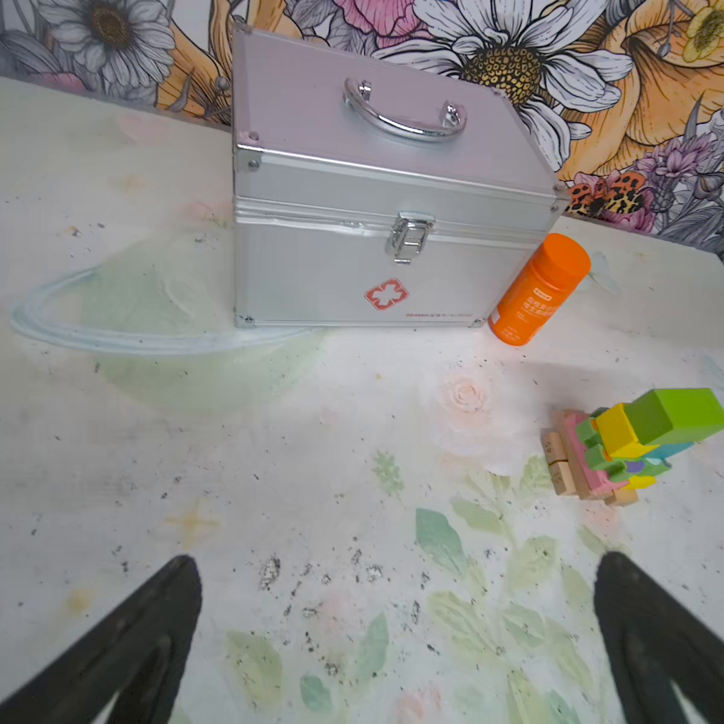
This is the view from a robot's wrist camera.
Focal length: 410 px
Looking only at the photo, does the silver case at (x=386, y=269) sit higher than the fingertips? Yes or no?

yes

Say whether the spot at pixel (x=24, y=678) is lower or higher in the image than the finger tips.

lower

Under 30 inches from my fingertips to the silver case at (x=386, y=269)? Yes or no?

yes

